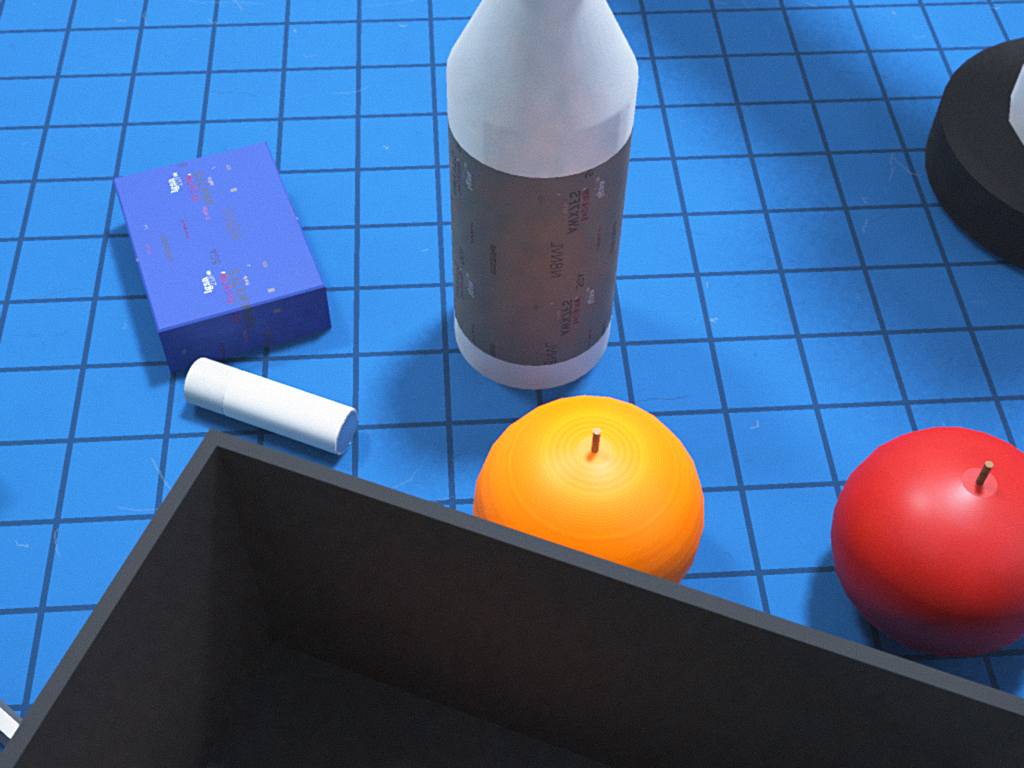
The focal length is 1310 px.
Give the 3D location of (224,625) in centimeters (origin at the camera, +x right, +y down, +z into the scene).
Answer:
(-8.7, 7.3, 39.7)

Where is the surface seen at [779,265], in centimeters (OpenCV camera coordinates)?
(11.4, -5.1, 55.9)

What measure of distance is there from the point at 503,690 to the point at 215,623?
0.090m

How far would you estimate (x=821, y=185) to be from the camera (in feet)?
1.935

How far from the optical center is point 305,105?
61.8 cm

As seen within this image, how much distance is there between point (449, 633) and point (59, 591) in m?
0.157

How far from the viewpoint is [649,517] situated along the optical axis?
0.407 metres

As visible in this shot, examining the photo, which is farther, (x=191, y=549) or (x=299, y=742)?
(x=299, y=742)

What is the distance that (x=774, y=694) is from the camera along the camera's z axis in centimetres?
34.4

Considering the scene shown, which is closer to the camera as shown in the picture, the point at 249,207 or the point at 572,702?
the point at 572,702

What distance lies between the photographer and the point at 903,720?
1.083ft

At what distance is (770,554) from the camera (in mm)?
472

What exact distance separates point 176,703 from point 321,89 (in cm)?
34.0

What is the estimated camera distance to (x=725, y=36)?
0.655 meters

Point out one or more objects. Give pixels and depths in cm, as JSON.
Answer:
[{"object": "box", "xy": [222, 256], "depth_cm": 52.2}]

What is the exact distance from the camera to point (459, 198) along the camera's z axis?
45.7 centimetres

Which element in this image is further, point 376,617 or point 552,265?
point 552,265

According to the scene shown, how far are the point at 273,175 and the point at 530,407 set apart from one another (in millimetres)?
150
